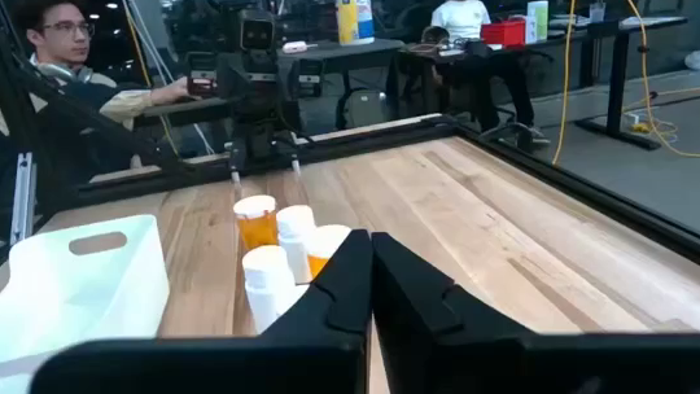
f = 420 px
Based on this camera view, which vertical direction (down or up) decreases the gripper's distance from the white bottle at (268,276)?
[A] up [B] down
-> B
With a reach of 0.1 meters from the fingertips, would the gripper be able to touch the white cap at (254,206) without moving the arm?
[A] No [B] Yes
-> A
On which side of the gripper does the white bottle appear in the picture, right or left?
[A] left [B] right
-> A
